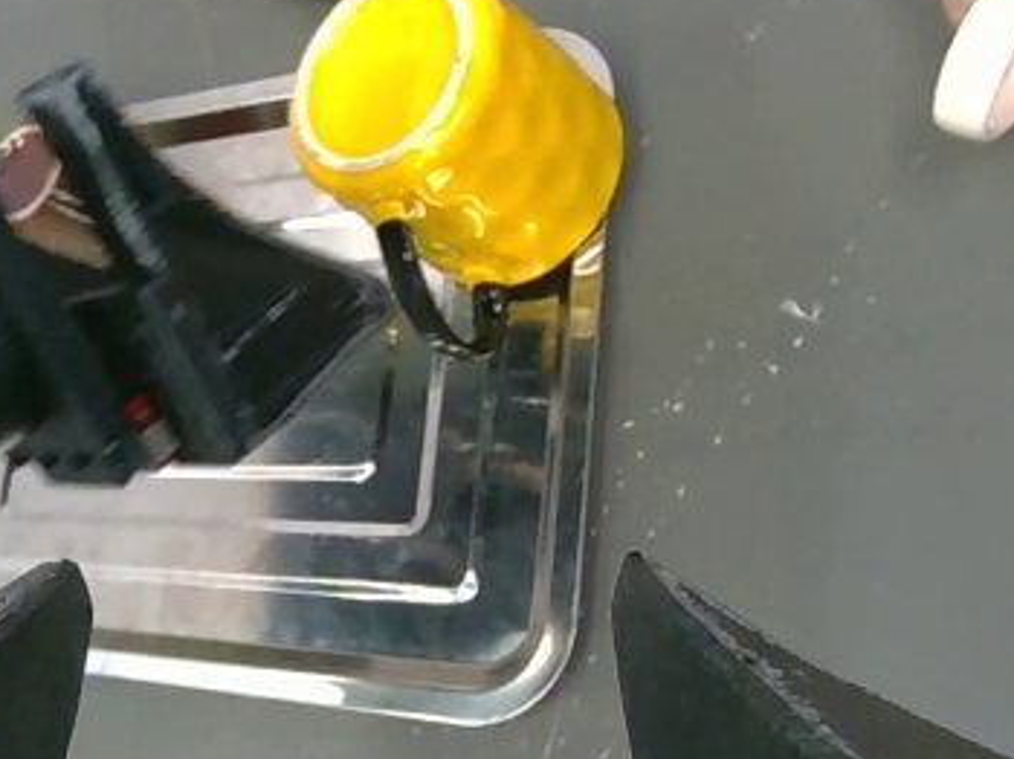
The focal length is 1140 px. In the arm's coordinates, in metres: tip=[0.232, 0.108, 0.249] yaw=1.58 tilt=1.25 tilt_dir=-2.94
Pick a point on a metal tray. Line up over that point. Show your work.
Metal tray: pixel (383, 563)
Going straight down, the gripper lands at: (739, 712)
Gap right in the picture ≈ -0.123 m
Gap up in the picture ≈ 0.058 m
Picture right, in the arm's axes = (cos(yaw), sin(yaw)) = (cos(1.58), sin(1.58)) = (-0.009, 1.000)
Picture up, in the arm's axes = (-sin(yaw), cos(yaw)) = (-1.000, -0.009)
Move = gap right × picture right + gap up × picture up = -0.123 × (-0.009, 1.000) + 0.058 × (-1.000, -0.009) = (-0.057, -0.124) m
Target = tip + move = (0.232, 0.108) + (-0.057, -0.124) = (0.175, -0.016) m
Length of the move = √((-0.057)² + (-0.124)²) = 0.136 m
Lined up before the move (within 0.02 m)? 0.136 ≥ 0.02, so no
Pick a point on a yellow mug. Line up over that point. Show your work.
Yellow mug: pixel (441, 117)
Going straight down, the gripper lands at: (739, 712)
Gap right in the picture ≈ -0.049 m
Gap up in the picture ≈ 0.167 m
Picture right, in the arm's axes = (cos(yaw), sin(yaw)) = (cos(1.58), sin(1.58)) = (-0.009, 1.000)
Picture up, in the arm's axes = (-sin(yaw), cos(yaw)) = (-1.000, -0.009)
Move = gap right × picture right + gap up × picture up = -0.049 × (-0.009, 1.000) + 0.167 × (-1.000, -0.009) = (-0.167, -0.051) m
Target = tip + move = (0.232, 0.108) + (-0.167, -0.051) = (0.065, 0.057) m
Length of the move = √((-0.167)² + (-0.051)²) = 0.175 m
Lined up before the move (within 0.02 m)? 0.175 ≥ 0.02, so no
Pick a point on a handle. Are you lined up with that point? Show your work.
Handle: pixel (989, 88)
Going straight down, the gripper lands at: (739, 712)
Gap right in the picture ≈ 0.092 m
Gap up in the picture ≈ 0.146 m
Picture right, in the arm's axes = (cos(yaw), sin(yaw)) = (cos(1.58), sin(1.58)) = (-0.009, 1.000)
Picture up, in the arm's axes = (-sin(yaw), cos(yaw)) = (-1.000, -0.009)
Move = gap right × picture right + gap up × picture up = 0.092 × (-0.009, 1.000) + 0.146 × (-1.000, -0.009) = (-0.147, 0.091) m
Target = tip + move = (0.232, 0.108) + (-0.147, 0.091) = (0.085, 0.199) m
Length of the move = √((-0.147)² + 0.091²) = 0.173 m
Lined up (within 0.02 m)? 0.173 ≥ 0.02, so no
